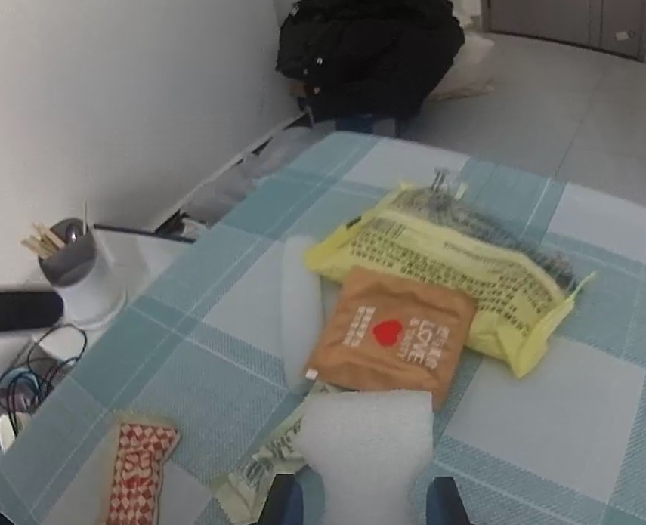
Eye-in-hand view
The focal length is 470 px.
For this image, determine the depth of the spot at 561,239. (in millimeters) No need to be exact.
244
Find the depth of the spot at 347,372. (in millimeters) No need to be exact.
192
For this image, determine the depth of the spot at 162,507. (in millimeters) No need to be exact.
176
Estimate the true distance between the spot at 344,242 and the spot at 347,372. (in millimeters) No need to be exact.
84
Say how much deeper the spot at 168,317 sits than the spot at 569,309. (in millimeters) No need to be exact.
69
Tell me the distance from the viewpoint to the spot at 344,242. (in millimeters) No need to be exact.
254
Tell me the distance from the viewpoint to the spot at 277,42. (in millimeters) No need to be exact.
1190
